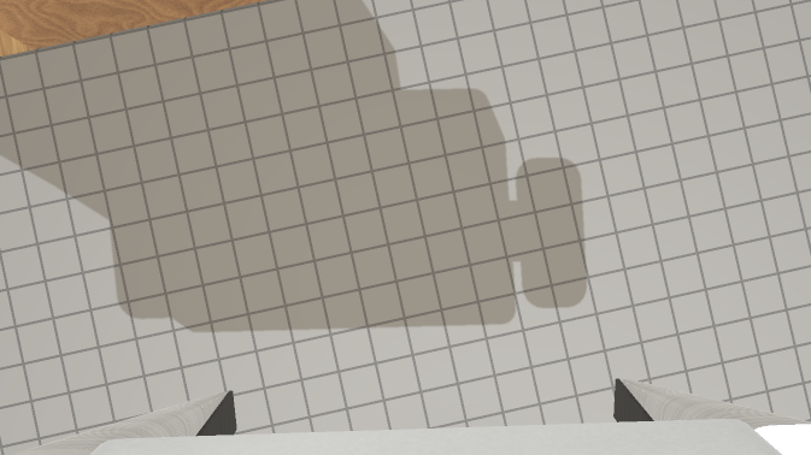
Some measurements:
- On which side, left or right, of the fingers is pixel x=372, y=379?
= left
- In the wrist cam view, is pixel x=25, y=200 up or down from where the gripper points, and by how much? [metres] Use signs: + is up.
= 0.045
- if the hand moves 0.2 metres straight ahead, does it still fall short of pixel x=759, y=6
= no
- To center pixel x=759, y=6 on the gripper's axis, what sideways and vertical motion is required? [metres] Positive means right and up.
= [0.123, 0.113]
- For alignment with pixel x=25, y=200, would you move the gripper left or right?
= left
